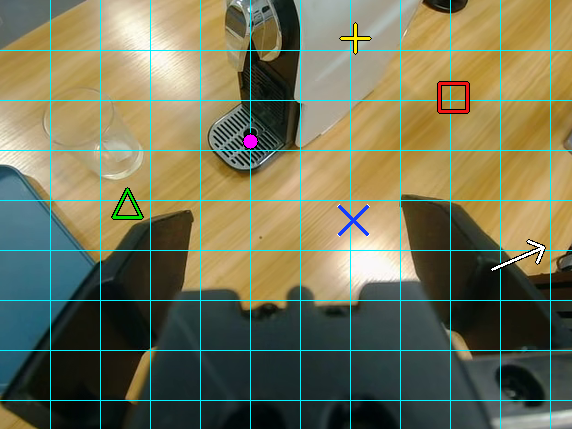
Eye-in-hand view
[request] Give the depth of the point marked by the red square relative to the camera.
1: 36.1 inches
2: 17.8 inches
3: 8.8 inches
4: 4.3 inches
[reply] 2: 17.8 inches
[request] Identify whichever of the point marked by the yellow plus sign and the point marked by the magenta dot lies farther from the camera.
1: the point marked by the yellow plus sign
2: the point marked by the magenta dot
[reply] 2: the point marked by the magenta dot
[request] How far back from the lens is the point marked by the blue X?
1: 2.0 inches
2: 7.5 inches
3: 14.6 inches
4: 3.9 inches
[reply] 3: 14.6 inches
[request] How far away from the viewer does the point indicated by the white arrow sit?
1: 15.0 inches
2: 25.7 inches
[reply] 1: 15.0 inches
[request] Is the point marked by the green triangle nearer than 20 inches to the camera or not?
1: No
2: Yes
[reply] 2: Yes
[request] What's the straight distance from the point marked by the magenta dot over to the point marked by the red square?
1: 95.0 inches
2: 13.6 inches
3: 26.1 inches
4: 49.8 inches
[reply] 2: 13.6 inches
